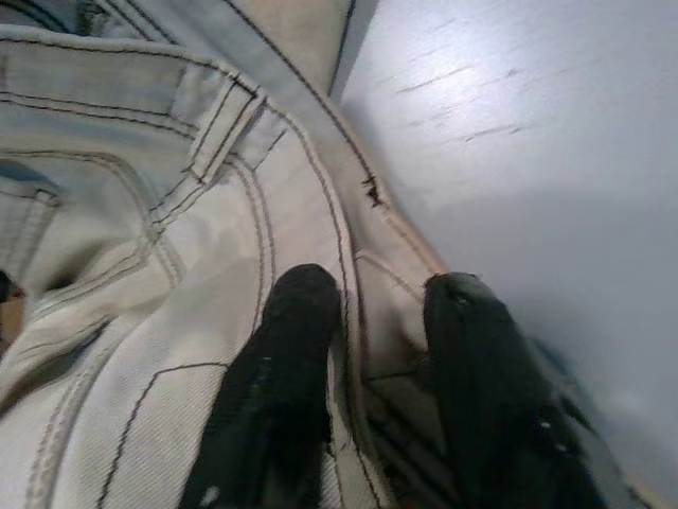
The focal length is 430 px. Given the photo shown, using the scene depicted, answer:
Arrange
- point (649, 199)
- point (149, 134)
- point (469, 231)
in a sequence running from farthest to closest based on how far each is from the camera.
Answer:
point (149, 134), point (469, 231), point (649, 199)

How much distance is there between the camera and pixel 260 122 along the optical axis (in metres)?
0.126

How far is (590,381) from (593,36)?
0.255 ft

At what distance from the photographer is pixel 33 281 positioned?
16.8 centimetres

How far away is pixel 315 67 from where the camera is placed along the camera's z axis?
129mm

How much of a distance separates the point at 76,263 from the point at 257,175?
91 mm

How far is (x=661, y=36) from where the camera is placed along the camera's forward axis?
90 mm

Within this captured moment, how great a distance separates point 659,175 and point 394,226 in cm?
5.9

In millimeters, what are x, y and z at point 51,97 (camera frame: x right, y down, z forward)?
(-86, -47, 126)

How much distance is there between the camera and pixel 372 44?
0.130 meters

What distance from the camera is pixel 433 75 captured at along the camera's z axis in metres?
0.121

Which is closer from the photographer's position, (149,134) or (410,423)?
(410,423)

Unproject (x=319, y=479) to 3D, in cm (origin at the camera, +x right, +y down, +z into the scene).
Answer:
(-0.3, 3.4, 6.5)

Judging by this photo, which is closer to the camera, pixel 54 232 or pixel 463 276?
pixel 463 276

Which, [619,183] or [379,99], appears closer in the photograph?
[619,183]

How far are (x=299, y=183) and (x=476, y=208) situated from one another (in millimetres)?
49

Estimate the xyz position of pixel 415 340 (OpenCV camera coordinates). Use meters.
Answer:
(0.017, 0.020, 0.101)

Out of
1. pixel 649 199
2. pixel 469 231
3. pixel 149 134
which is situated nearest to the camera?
pixel 649 199

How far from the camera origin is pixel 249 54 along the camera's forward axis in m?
0.123

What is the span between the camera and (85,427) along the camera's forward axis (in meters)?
0.098

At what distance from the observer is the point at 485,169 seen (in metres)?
0.109

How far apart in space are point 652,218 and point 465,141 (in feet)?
0.153

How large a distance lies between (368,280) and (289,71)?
0.066 m
